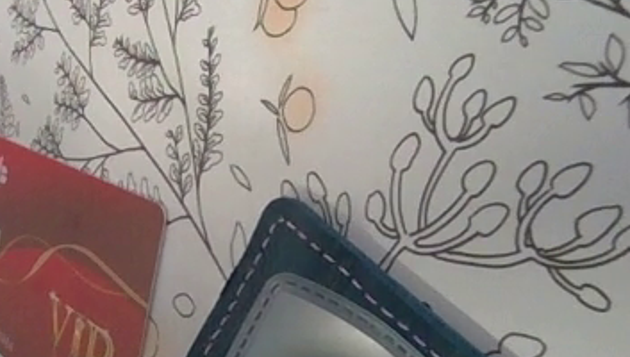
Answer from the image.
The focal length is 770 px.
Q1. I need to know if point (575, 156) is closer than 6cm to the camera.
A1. nope

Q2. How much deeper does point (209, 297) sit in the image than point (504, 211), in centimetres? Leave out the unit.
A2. 3.5

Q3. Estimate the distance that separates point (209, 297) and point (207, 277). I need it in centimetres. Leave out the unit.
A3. 0.3

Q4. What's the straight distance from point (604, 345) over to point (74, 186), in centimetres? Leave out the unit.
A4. 11.6

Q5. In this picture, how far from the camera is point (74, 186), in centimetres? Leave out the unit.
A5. 16.5

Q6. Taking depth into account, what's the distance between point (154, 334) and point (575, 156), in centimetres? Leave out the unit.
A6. 8.2

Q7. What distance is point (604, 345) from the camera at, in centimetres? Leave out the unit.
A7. 8.7

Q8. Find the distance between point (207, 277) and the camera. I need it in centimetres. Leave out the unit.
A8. 13.2

